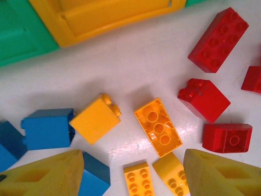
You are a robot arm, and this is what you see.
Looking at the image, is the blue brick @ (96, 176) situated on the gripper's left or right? Left
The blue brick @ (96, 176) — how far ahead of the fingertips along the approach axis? 44 mm
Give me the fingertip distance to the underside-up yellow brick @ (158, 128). 90 mm
